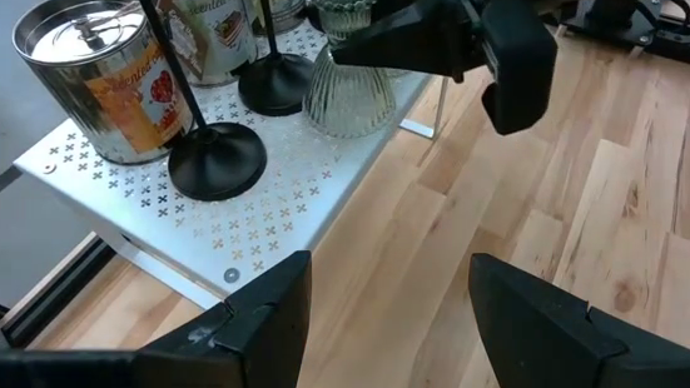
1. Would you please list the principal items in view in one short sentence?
In view are metal tins with printed labels, black round-based holders, a ribbed glass vessel, a perforated metal stand, black gripper parts and a wooden surface.
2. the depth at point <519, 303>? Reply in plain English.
Seen from the camera, point <519, 303> lies at a depth of 78 millimetres.
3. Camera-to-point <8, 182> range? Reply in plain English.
The camera's distance to point <8, 182> comes out to 1621 millimetres.
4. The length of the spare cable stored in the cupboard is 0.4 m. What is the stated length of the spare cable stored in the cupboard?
The stated length of the spare cable is 0.4 m.
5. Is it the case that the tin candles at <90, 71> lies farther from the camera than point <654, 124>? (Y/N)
N
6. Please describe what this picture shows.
The picture shows black robotic grippers near a perforated metal stand that holds tins, black round-based holders and a ribbed glass vessel, all above a wooden surface.
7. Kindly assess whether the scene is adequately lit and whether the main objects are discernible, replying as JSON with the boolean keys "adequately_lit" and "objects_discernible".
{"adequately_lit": true, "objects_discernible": true}
